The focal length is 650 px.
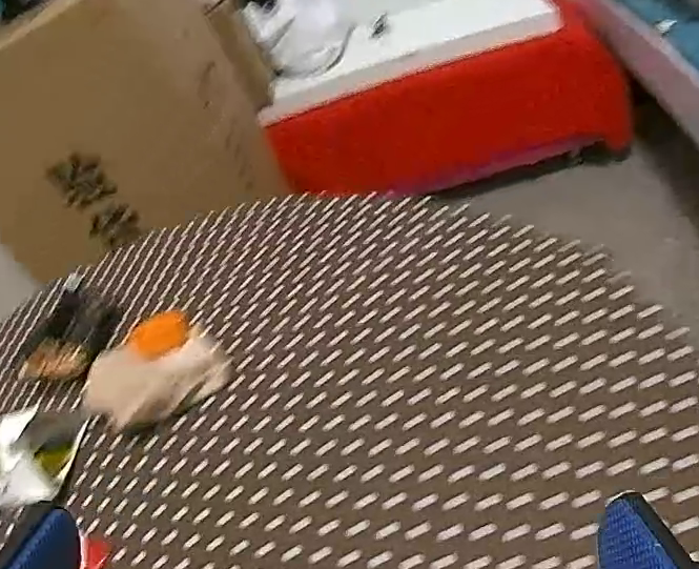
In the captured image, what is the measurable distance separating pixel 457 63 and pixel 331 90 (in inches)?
10.71

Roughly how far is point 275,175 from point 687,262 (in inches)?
32.88

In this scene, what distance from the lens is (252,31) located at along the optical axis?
132.5 cm

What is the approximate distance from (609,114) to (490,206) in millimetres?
350

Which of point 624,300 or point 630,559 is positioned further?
point 624,300

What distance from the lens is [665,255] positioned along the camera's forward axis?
3.843 feet

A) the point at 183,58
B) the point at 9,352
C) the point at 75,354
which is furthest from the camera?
the point at 183,58

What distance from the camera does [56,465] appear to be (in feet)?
0.980

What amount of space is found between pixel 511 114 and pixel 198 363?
1.184 m

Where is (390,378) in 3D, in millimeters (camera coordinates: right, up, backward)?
(17, -39, -272)

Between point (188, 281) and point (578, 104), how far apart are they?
1.174m

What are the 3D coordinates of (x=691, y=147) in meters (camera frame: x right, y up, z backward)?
(0.805, 0.332, -1.360)

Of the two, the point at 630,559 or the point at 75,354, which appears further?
the point at 75,354

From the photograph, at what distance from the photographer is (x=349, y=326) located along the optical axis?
0.997 ft

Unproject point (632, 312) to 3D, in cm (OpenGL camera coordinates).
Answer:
(11.6, -1.0, -24.9)

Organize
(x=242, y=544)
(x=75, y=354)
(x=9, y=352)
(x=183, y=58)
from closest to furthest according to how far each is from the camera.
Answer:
(x=242, y=544) → (x=75, y=354) → (x=9, y=352) → (x=183, y=58)

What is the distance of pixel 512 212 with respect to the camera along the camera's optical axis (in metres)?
1.422

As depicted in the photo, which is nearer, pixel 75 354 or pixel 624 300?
pixel 624 300

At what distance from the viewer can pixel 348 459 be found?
249mm

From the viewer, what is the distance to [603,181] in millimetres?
1389

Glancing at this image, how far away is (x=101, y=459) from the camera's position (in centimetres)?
29.7

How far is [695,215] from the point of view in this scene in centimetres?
121.6

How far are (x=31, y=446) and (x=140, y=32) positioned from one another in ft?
2.477
